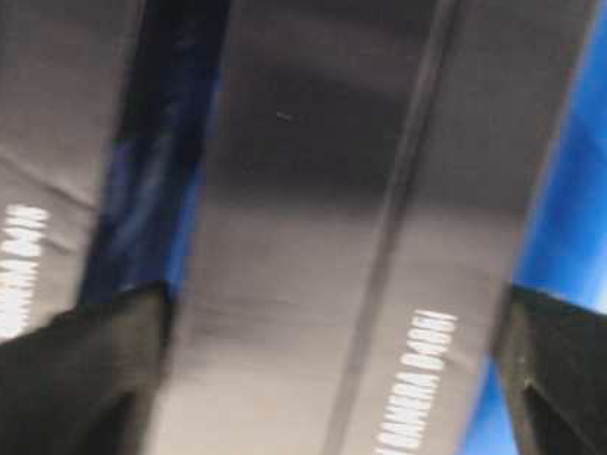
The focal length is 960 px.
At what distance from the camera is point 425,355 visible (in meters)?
0.147

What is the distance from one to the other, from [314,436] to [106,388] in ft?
0.129

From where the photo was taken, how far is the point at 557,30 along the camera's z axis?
0.133m

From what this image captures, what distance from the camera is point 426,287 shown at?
14.3cm

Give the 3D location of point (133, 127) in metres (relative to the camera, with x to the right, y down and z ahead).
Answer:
(-0.029, -0.017, 0.166)

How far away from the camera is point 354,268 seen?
5.62 inches

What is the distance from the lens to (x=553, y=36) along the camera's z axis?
13.3cm

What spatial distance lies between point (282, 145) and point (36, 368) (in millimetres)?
47

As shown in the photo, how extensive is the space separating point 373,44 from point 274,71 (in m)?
0.014

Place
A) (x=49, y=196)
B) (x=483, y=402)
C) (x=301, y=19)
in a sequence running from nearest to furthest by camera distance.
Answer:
(x=301, y=19), (x=49, y=196), (x=483, y=402)

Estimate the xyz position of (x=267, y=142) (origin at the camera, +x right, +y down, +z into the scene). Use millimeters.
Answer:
(-5, -12, 137)

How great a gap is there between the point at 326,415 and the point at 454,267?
0.031 metres

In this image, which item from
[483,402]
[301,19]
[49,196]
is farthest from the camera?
[483,402]

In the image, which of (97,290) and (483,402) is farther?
(483,402)

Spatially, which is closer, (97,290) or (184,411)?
(184,411)

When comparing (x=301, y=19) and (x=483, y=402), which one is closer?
(x=301, y=19)

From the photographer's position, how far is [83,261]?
0.161 metres

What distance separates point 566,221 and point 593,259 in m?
0.012

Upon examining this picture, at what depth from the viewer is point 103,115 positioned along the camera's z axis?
0.501 ft

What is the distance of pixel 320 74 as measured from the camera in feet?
0.440

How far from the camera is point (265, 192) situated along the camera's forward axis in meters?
0.139

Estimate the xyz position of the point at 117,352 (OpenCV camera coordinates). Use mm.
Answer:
(-25, 17, 129)
